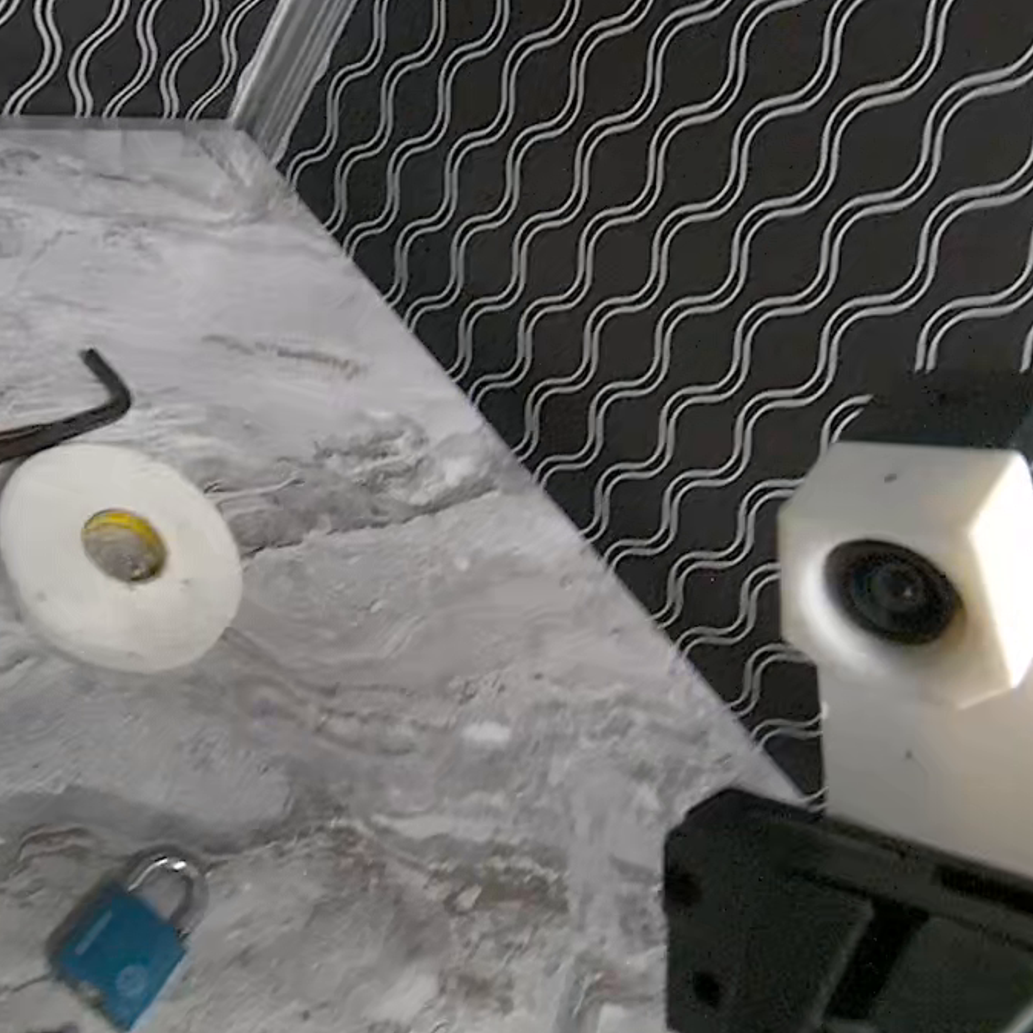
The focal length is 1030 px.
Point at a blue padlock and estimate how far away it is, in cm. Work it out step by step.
Location: (123, 940)
Edge pixels: (78, 996), (193, 865)
Size in the image = √((193 − 78)² + (996 − 865)²) = 174 px
Actual size ≈ 6.6 cm
Depth = focal length × actual size ÷ size in the image = 1030 × 6.6 ÷ 174 = 39.1 cm
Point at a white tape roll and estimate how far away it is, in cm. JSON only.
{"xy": [117, 575], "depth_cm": 49.0}
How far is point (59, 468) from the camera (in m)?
0.500
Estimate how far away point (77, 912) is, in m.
0.390
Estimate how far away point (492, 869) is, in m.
0.512
